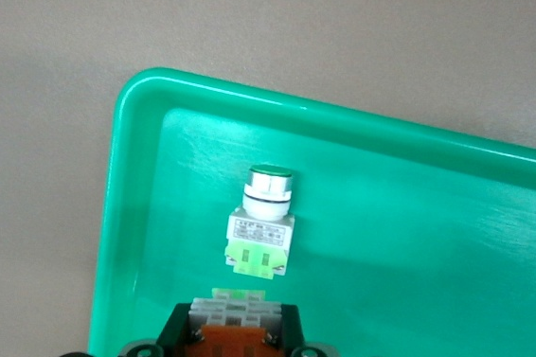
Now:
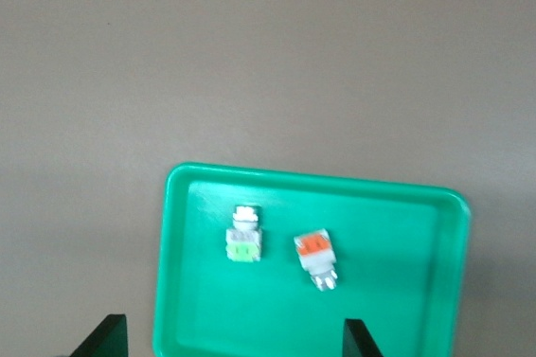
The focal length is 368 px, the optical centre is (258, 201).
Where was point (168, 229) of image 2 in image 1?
[116, 198]
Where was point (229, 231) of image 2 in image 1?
[235, 219]
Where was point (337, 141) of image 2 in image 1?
[474, 59]
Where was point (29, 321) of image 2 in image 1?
out of view
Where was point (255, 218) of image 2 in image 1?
[286, 197]
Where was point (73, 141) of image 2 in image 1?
out of view
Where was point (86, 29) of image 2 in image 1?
out of view
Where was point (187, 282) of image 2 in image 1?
[151, 288]
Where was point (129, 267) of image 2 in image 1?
[51, 250]
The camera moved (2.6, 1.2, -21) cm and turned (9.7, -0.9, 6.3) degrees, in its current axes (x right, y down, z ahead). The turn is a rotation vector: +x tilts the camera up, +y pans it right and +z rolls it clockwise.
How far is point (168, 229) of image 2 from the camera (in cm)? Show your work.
Match in image 1: (116, 198)
Lens distortion: small
Without the rotation = (116, 198) rotated by (-9.7, 0.9, -6.3) degrees = (124, 276)
Parallax in y = 276 - 229 = 47 px
Pixels from centre = 276 - 201 = 75 px
Depth = (focal length * move down - pixels from centre * move ahead) / parallax = (368 * 1.2 - 75 * (-21)) / 47 = (441.6 - (-1575)) / 47 = 2016.6 / 47 = 42.9 cm
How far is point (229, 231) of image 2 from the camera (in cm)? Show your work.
Match in image 1: (235, 219)
Lens distortion: small
Without the rotation = (235, 219) rotated by (-9.7, 0.9, -6.3) degrees = (246, 285)
Parallax in y = 285 - 231 = 54 px
Pixels from centre = 285 - 201 = 84 px
Depth = (focal length * move down - pixels from centre * move ahead) / parallax = (368 * 1.2 - 84 * (-21)) / 54 = (441.6 - (-1764)) / 54 = 2205.6 / 54 = 40.8 cm
